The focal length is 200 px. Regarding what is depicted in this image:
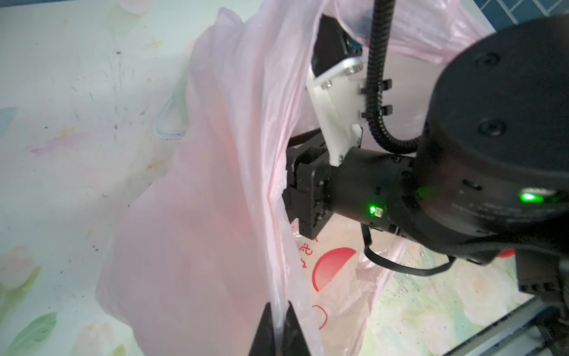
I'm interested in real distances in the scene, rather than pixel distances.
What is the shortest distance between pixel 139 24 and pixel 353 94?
17.76 inches

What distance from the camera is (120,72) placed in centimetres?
33.5

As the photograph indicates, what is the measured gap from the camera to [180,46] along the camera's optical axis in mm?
364

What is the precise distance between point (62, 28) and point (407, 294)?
0.696 m

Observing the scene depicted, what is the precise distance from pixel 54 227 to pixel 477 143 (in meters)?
0.412

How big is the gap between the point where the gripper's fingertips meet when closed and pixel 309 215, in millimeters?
71

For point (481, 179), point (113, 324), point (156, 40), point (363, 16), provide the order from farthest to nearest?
1. point (156, 40)
2. point (113, 324)
3. point (363, 16)
4. point (481, 179)

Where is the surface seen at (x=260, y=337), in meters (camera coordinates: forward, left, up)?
(0.070, 0.006, -0.047)

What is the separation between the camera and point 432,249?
0.105 m

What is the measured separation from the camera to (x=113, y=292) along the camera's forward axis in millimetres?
252

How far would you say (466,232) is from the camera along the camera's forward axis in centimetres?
9.2

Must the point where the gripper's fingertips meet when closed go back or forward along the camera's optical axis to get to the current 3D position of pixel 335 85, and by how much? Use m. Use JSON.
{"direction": "forward", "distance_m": 0.029}

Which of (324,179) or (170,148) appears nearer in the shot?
(324,179)

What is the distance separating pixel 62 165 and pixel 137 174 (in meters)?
0.103

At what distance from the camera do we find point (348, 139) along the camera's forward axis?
0.146 m

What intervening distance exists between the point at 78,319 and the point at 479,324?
55.3 centimetres

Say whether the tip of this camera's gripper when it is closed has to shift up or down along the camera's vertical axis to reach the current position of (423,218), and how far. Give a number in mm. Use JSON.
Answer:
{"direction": "up", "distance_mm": 39}

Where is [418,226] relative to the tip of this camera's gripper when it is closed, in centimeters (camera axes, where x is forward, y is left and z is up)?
(1.5, -7.9, 3.4)

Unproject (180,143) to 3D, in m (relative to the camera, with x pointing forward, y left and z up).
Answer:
(0.311, 0.152, 0.075)

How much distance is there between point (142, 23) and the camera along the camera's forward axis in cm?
36.7

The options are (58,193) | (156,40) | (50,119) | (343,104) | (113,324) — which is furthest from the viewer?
(156,40)

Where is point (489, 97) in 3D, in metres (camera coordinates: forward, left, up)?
(0.062, -0.066, 0.028)

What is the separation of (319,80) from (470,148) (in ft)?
0.268

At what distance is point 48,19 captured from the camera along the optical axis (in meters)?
0.345

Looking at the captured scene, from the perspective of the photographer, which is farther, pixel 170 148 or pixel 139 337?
pixel 170 148

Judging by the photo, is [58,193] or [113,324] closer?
[113,324]

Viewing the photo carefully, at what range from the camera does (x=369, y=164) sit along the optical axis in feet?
0.446
